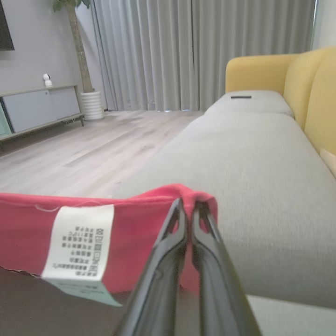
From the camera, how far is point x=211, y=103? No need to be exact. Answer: 3.5 m.
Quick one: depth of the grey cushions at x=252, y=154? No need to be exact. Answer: 0.7 m.
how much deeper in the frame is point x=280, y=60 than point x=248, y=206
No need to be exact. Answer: 1.8 m.
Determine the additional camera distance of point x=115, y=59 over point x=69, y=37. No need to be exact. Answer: 0.6 m.
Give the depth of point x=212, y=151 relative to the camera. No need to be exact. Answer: 0.7 m.
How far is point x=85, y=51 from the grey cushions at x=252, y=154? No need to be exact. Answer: 3.5 m.
